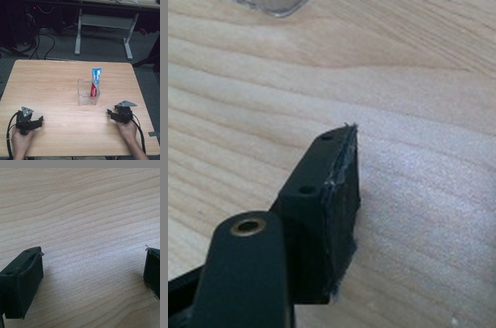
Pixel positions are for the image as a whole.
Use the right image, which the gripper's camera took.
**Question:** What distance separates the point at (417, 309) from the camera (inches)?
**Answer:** 3.7 in.

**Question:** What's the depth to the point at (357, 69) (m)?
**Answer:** 0.132 m.

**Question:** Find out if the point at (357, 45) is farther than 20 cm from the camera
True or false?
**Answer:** False.

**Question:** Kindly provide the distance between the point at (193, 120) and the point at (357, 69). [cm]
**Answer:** 5.4 cm.

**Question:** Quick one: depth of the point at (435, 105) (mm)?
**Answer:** 121 mm.

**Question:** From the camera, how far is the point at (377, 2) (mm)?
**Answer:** 146 mm.

